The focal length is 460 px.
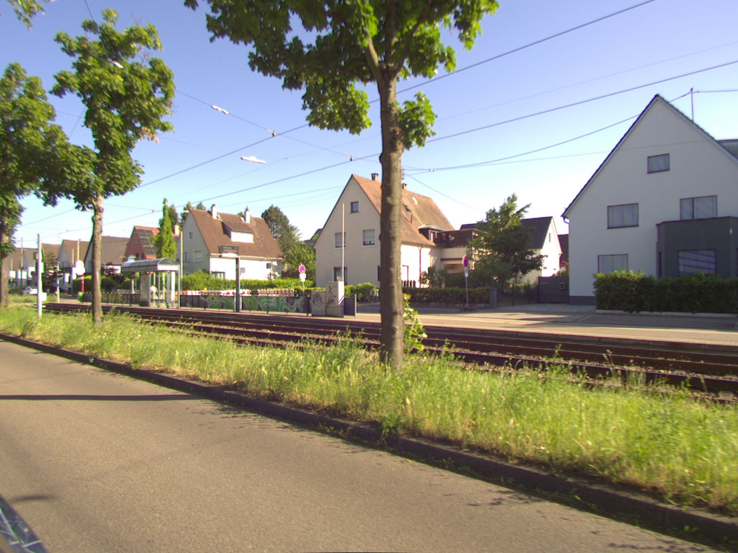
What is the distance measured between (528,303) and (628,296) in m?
9.57

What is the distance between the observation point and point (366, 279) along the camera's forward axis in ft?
130

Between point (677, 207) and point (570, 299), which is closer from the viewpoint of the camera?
point (677, 207)

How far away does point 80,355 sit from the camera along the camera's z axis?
366 inches

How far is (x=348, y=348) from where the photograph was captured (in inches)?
445

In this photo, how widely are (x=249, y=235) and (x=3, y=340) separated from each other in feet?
161

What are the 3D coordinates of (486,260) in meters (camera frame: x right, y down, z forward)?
(8.65, -1.12, 33.97)

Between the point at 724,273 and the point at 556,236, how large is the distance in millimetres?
41045

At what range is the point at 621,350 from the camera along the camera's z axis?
1018 cm

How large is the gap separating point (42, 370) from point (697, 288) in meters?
22.7

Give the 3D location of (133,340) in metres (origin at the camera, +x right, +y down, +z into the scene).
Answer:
(-5.65, 1.50, 10.93)

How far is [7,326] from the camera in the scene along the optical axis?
50.6 ft

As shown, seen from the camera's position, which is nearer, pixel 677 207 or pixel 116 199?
pixel 116 199

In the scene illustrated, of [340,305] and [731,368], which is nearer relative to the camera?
[731,368]

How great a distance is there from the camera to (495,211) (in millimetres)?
33654

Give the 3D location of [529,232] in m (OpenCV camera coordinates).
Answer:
(11.60, -3.07, 33.44)

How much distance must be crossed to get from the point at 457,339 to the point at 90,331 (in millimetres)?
9849

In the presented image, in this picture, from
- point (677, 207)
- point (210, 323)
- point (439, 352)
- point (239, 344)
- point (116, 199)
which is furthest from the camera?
point (677, 207)

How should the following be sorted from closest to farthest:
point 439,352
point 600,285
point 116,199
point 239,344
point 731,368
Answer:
point 731,368, point 439,352, point 239,344, point 116,199, point 600,285

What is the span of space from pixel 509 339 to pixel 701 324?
33.5ft

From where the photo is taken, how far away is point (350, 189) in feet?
134

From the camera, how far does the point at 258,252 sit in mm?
61348

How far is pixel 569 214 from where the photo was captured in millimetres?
28550
